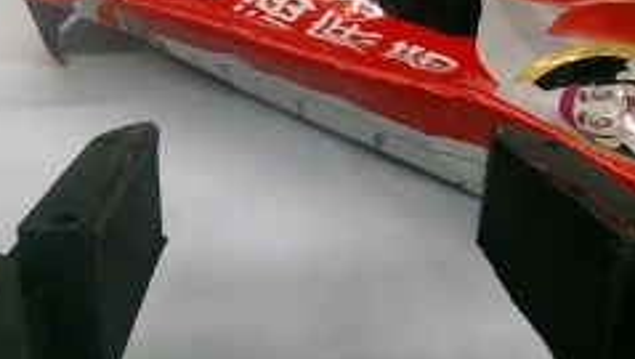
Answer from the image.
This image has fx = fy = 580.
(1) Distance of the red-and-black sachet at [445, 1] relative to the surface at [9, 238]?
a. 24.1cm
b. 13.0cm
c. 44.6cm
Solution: b
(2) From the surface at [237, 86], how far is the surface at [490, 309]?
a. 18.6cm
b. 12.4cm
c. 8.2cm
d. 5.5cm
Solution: c
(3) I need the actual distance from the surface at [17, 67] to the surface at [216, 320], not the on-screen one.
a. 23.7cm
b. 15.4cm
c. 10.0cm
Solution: c
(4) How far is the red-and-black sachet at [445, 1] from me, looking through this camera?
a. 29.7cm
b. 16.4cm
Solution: b
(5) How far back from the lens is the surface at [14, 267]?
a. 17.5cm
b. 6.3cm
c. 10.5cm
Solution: b
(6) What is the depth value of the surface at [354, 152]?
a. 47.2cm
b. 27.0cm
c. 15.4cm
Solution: c
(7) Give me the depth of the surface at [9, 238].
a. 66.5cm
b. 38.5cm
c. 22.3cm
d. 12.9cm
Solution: d
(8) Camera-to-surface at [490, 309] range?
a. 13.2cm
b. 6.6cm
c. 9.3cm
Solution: a
